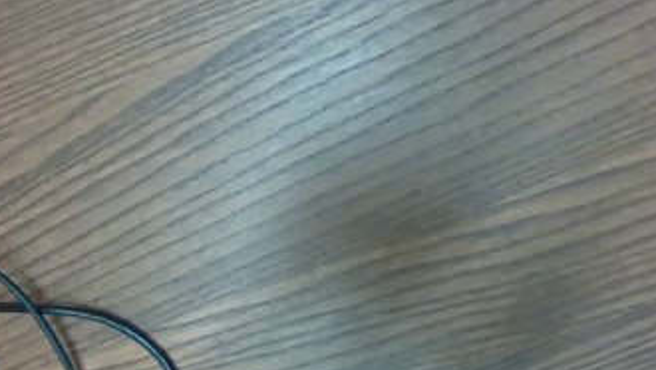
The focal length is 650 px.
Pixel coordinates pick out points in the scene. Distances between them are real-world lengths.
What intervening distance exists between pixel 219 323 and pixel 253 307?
19mm

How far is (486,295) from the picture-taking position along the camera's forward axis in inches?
12.40

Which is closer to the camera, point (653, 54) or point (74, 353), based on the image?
point (653, 54)

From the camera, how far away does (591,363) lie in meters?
0.31

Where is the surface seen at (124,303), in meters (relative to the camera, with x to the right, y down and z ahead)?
(-0.104, 0.061, 0.326)

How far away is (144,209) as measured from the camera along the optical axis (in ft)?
1.06

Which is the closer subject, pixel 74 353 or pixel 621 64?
pixel 621 64

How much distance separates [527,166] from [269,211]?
0.417 feet

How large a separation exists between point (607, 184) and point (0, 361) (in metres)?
0.32

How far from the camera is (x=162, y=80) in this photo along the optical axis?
321 mm

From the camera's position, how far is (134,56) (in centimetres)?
32.1

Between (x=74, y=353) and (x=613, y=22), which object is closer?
(x=613, y=22)

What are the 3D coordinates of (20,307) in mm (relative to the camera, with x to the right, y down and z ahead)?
(-160, 64, 329)

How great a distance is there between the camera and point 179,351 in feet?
1.07

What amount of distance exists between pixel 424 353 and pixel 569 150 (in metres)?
0.12

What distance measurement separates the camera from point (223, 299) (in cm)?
32.3

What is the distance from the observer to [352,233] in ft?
1.04

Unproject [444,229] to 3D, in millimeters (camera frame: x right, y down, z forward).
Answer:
(57, 22, 315)

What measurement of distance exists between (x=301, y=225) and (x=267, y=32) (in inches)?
3.74

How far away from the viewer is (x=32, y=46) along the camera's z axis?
0.32 meters
